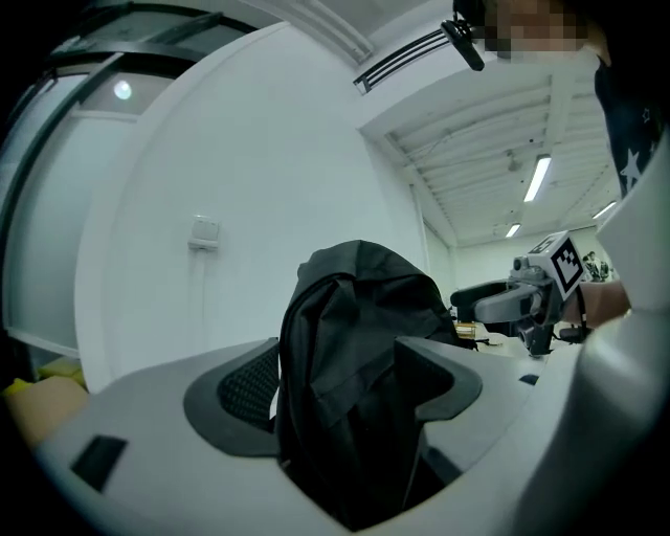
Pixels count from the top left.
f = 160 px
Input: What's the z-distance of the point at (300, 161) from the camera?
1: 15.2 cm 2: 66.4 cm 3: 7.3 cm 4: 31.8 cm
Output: 2
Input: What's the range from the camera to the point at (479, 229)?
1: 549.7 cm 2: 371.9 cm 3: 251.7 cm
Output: 2
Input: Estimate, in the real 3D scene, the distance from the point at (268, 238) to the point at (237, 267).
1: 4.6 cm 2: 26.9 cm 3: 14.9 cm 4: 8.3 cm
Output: 3
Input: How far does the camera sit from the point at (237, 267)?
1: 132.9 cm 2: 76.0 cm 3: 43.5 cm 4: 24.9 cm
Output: 3
